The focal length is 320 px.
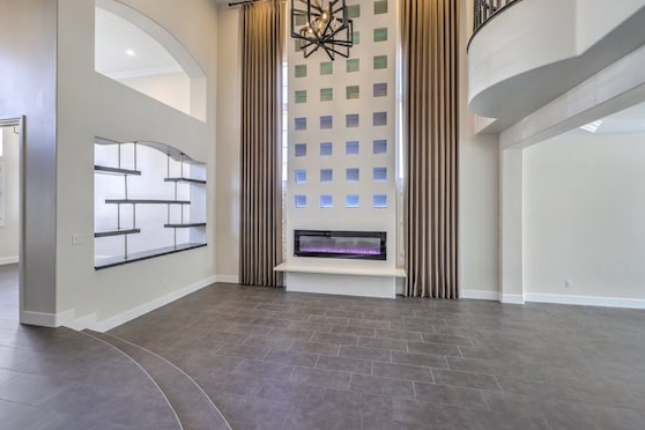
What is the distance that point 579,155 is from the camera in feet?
17.1

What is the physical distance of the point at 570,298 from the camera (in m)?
5.30

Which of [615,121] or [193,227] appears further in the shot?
[193,227]

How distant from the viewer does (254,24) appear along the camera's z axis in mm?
6214

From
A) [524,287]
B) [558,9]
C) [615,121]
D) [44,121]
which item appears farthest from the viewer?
[524,287]

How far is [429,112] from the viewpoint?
18.3ft

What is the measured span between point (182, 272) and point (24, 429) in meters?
3.65

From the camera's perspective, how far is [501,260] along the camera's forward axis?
17.8ft

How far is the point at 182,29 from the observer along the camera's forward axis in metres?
5.26

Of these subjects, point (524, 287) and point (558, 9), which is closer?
point (558, 9)

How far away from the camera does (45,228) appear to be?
10.9 ft

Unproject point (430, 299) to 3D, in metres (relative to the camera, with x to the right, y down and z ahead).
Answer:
(1.80, 1.41, 5.52)

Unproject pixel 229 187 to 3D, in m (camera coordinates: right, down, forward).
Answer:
(-1.90, -0.56, 6.41)

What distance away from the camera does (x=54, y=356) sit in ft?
8.98

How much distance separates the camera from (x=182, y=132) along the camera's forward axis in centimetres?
532

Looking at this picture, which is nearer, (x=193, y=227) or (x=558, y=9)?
(x=558, y=9)

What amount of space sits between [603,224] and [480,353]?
341 centimetres

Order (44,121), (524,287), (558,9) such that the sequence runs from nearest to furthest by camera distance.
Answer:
(558,9) < (44,121) < (524,287)

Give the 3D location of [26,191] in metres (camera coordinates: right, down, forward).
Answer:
(-3.26, -0.26, 3.38)

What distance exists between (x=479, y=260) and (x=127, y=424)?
5316mm

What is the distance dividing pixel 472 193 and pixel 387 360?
3450 millimetres

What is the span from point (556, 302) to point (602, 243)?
1.14 metres

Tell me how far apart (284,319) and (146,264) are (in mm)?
2175
